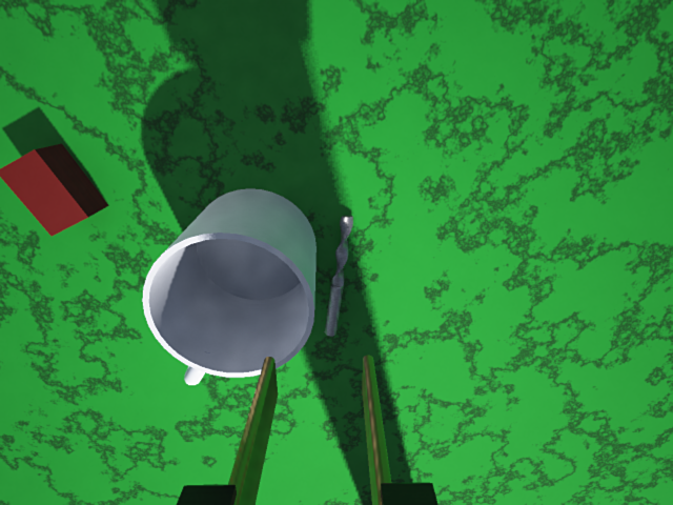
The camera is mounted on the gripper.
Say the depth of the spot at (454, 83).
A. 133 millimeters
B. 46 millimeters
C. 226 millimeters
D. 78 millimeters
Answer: C
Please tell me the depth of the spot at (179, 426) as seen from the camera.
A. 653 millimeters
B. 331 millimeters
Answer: B
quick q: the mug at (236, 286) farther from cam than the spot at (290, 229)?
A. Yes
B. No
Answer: A
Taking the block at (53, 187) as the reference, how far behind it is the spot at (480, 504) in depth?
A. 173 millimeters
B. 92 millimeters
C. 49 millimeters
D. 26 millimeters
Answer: A
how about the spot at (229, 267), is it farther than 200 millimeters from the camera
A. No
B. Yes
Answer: B
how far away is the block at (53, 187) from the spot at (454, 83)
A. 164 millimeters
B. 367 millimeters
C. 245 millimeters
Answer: C
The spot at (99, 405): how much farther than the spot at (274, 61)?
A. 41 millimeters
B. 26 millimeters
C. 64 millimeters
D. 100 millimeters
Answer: D
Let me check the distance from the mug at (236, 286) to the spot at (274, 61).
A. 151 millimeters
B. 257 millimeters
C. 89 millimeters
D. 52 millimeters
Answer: A
